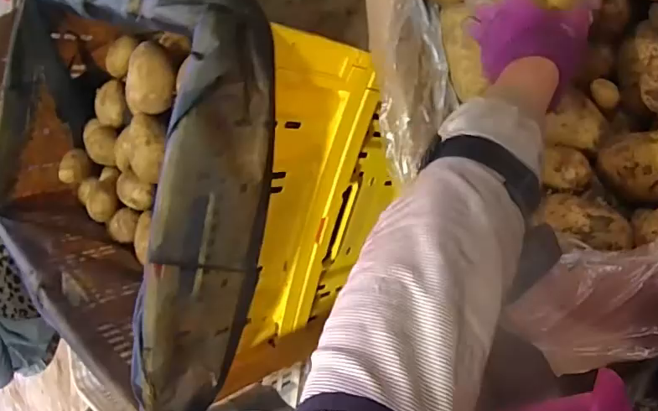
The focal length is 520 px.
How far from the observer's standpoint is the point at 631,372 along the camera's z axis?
1.669 feet

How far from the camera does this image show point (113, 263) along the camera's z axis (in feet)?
2.415

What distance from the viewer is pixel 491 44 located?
1.383ft

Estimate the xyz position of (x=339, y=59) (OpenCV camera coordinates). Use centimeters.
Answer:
(0.3, -14.0, 49.1)

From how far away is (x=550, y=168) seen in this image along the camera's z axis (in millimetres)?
463

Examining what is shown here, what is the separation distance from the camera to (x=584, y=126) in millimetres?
467

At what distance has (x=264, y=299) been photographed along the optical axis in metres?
0.584

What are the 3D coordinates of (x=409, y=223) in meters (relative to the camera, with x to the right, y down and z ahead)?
(0.042, 0.010, 0.268)

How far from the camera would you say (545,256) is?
0.343m

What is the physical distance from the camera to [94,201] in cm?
76.6

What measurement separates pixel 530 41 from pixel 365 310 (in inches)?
10.93

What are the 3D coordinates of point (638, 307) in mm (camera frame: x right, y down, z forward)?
(247, 78, 355)

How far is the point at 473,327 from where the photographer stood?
0.247m
